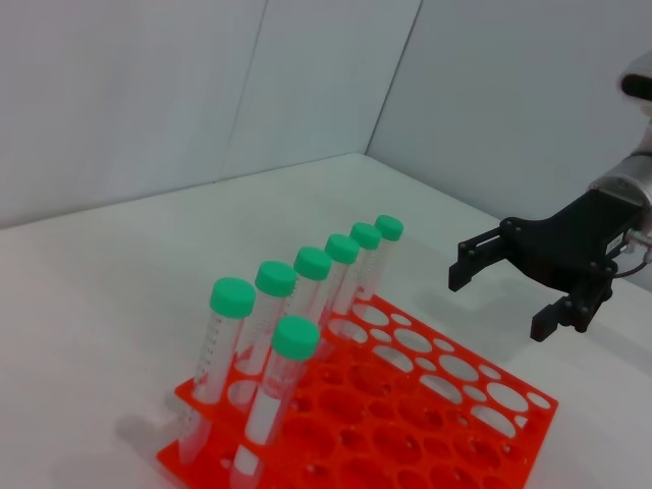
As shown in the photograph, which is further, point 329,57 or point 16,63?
point 329,57

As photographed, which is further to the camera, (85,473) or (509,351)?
(509,351)

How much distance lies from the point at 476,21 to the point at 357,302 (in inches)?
23.78

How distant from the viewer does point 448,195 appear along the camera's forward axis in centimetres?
97.9

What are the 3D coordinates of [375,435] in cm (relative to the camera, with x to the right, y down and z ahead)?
(3.0, 10.1, 33.5)

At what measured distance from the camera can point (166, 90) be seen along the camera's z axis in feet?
1.85

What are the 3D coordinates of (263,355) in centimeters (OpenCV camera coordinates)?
(-3.0, 5.9, 33.8)

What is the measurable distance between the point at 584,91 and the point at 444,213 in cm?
24.7

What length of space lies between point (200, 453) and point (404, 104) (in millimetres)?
748

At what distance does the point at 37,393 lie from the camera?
0.35m

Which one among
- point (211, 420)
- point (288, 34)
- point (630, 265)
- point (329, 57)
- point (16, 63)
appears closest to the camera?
point (211, 420)

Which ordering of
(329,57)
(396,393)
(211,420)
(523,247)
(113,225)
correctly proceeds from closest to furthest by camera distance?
(211,420)
(396,393)
(523,247)
(113,225)
(329,57)

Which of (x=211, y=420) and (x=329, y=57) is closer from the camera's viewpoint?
(x=211, y=420)

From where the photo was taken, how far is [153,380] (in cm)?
39.0

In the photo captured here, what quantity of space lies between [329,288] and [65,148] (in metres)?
0.26

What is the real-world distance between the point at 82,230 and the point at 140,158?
98 mm

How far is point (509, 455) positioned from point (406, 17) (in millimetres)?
709

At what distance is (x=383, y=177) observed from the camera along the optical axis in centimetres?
94.2

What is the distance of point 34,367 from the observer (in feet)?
1.21

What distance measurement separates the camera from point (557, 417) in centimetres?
50.2

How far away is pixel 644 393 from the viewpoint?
1.920ft

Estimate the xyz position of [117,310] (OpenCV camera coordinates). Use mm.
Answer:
(-143, 45, 441)

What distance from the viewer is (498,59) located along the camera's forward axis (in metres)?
0.89
